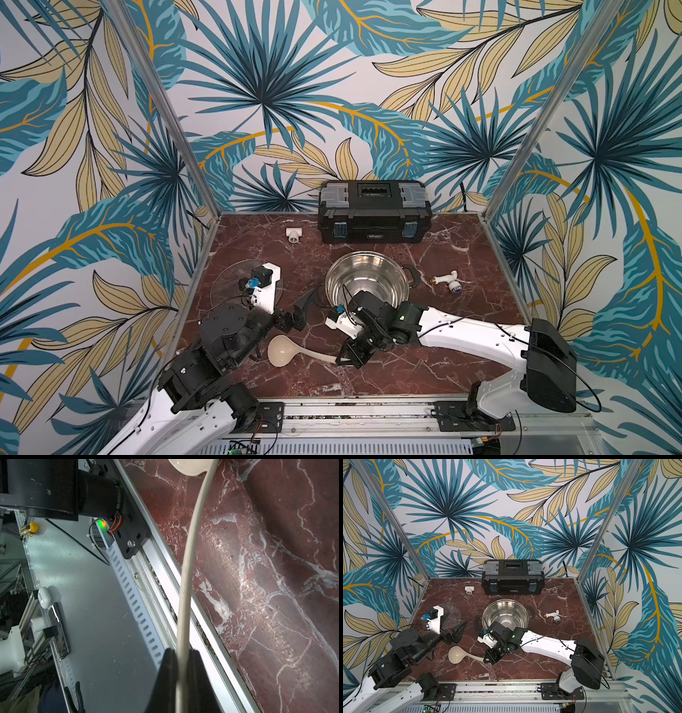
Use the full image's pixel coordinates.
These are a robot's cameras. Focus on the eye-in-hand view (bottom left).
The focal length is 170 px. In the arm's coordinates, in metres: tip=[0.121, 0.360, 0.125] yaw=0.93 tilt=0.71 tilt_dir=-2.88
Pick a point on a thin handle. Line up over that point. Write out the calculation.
Thin handle: at (193, 543)
Spot straight below the gripper: (245, 605)
Offset right in the picture ≈ -0.008 m
Offset up in the picture ≈ 0.060 m
Picture right, in the arm's axes = (cos(yaw), sin(yaw)) = (cos(0.93), sin(0.93)) = (0.598, 0.802)
Picture up, in the arm's axes = (-sin(yaw), cos(yaw)) = (-0.802, 0.598)
Move = offset right · picture right + offset up · picture up = -0.008 · (0.598, 0.802) + 0.060 · (-0.802, 0.598) = (-0.053, 0.029) m
Target = tip + move = (0.121, 0.360) + (-0.053, 0.029) = (0.068, 0.389) m
Distance to move = √((-0.053)² + 0.029²) = 0.060 m
Already lined up (within 0.02 m)? 0.060 ≥ 0.02, so no
